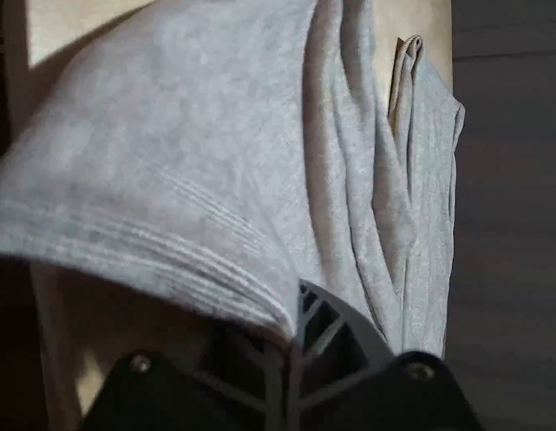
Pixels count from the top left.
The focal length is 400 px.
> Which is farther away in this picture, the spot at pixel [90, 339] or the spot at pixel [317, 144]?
the spot at pixel [317, 144]
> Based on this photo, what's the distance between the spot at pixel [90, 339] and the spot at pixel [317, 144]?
~5.0 inches
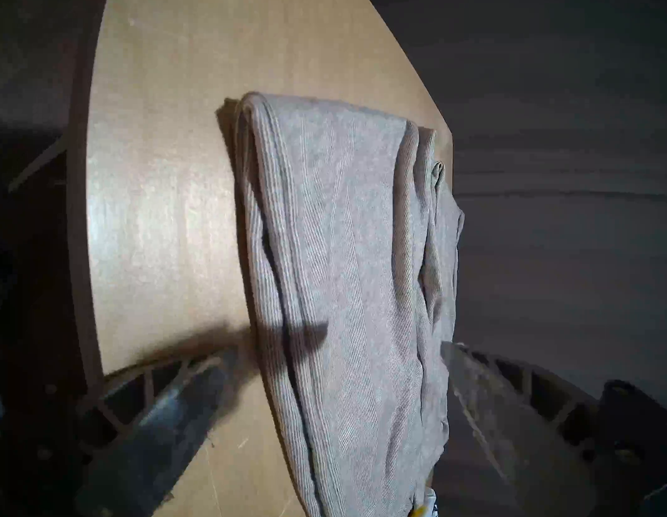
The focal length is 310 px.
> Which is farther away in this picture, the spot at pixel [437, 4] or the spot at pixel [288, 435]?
the spot at pixel [437, 4]
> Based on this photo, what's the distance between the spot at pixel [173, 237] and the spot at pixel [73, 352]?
~2.0 inches
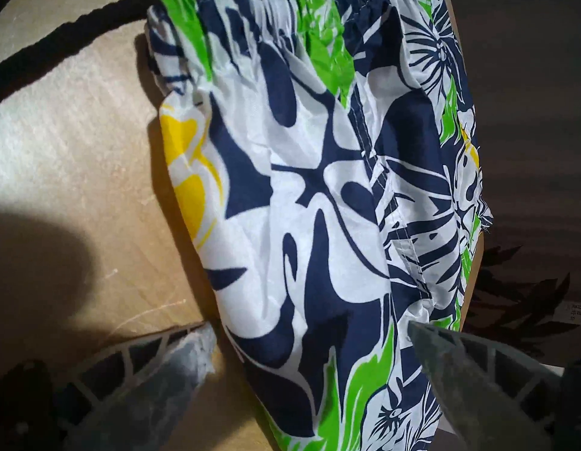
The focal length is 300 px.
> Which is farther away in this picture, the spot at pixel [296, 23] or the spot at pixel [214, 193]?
the spot at pixel [296, 23]
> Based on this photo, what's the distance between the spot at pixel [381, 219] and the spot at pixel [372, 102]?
~3.1 inches
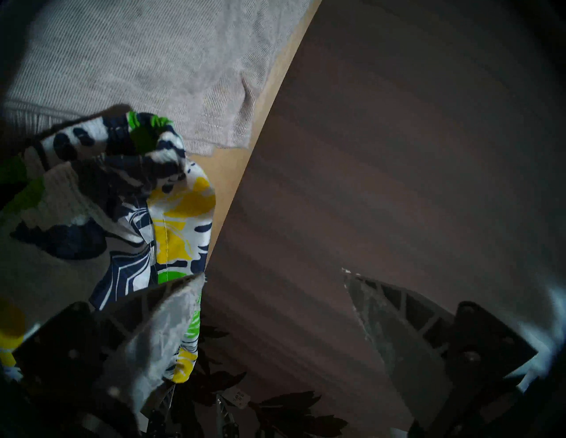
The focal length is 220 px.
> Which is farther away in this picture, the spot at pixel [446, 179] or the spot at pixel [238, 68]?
the spot at pixel [446, 179]
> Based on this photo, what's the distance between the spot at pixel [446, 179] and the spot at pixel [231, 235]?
~32.8 inches
